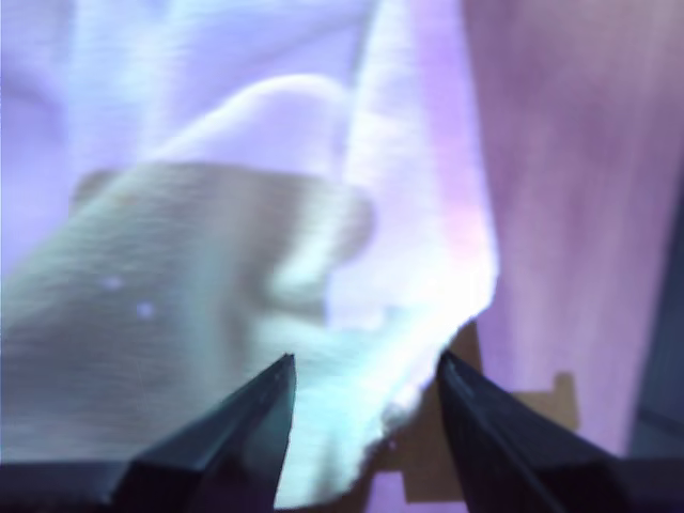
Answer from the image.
1. Would you say the spot at (379, 321) sits under 8 cm away from the camera?
No.
2. Determine whether the spot at (232, 129) or the spot at (267, 376) is closer to the camera.
The spot at (267, 376).
3. How far back from the lens is the spot at (434, 206)? Use centimetres. Roughly is fine.
16 cm.
